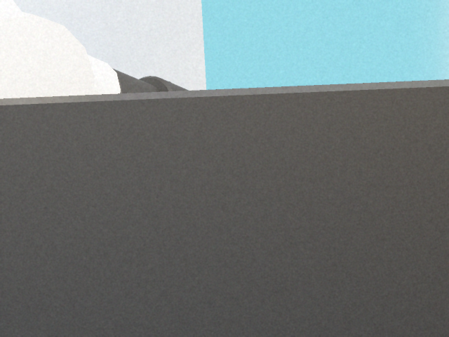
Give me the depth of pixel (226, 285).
Approximately 49.6 cm
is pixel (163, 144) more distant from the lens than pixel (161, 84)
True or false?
False
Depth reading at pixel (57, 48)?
Approximately 53.5 cm
